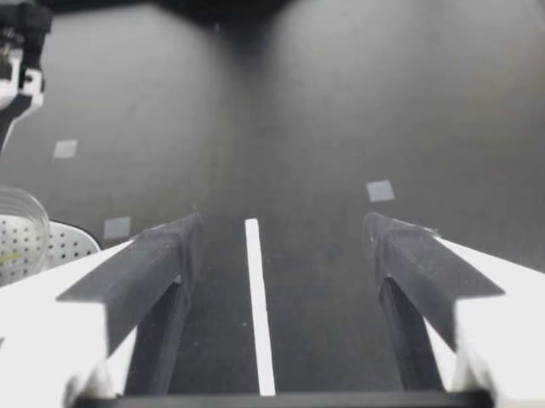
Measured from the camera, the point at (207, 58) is 52.4 cm away.
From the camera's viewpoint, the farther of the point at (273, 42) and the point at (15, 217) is the point at (273, 42).
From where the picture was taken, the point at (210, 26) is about 55.0 cm away.
